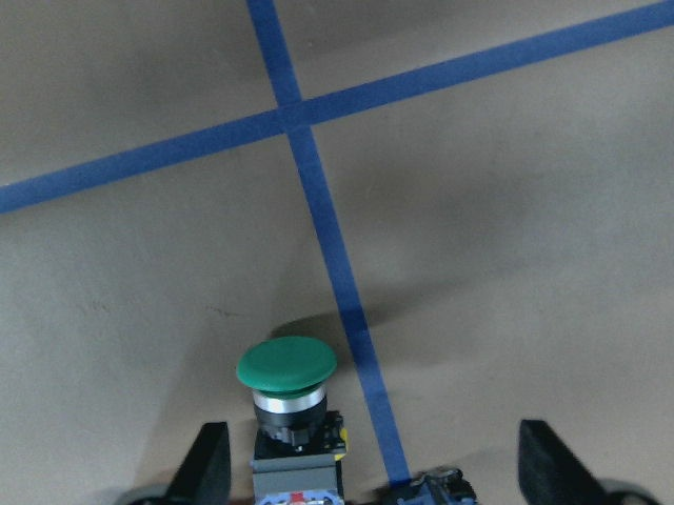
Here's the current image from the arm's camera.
left or right from the fingertips to the green button = left
remaining gripper advance to the green button = 2.6 cm
